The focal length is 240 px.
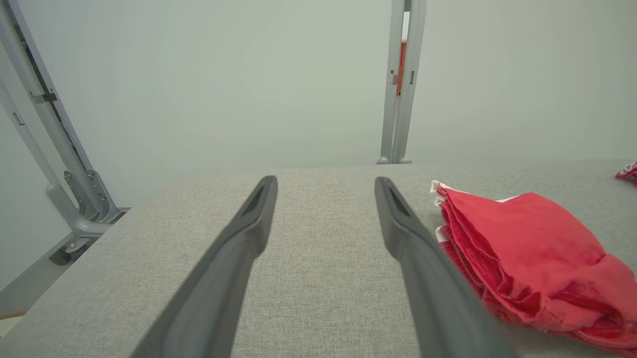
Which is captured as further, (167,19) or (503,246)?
(167,19)

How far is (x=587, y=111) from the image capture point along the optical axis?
0.691 meters

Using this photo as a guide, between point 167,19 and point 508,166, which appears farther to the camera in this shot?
point 167,19

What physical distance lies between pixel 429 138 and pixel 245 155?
581 mm

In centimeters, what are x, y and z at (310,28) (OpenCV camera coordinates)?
(-1.9, -36.2, 61.4)

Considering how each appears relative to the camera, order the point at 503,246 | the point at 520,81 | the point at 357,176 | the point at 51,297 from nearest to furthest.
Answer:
1. the point at 503,246
2. the point at 51,297
3. the point at 357,176
4. the point at 520,81

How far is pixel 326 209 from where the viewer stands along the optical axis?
343 mm

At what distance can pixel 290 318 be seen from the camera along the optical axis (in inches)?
8.47

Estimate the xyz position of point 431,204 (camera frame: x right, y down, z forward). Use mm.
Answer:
(159, 47, 338)

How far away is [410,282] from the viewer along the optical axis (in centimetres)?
7.4

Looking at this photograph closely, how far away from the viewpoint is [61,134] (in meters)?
0.733

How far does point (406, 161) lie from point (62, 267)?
3.777 ft

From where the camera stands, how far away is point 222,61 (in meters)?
0.653

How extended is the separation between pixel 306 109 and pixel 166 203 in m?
0.451

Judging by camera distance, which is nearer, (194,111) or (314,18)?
(314,18)

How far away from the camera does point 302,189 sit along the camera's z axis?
1.295 feet

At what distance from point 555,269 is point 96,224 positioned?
111.8 cm

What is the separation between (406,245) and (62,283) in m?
0.399

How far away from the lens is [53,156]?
0.728 meters

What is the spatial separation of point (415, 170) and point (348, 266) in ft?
0.831

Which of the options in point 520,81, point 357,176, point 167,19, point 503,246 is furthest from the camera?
point 520,81

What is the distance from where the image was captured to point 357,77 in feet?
2.200

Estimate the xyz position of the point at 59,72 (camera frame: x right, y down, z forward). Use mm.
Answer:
(-740, -283, 657)
